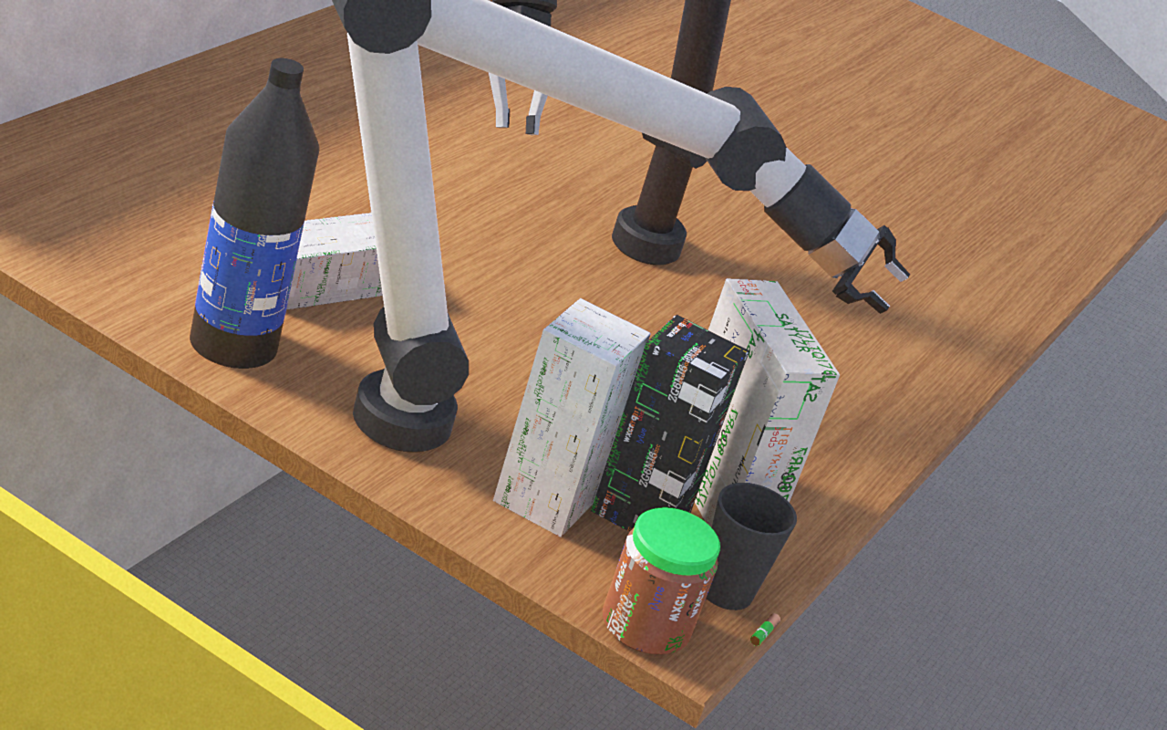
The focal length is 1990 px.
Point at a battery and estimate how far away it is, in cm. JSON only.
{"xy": [765, 629], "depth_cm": 181.7}
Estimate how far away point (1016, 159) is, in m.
2.863
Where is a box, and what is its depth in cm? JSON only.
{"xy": [570, 415], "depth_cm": 180.5}
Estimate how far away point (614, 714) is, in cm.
299.0
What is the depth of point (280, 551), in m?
3.101
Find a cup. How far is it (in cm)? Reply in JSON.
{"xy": [748, 541], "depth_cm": 178.8}
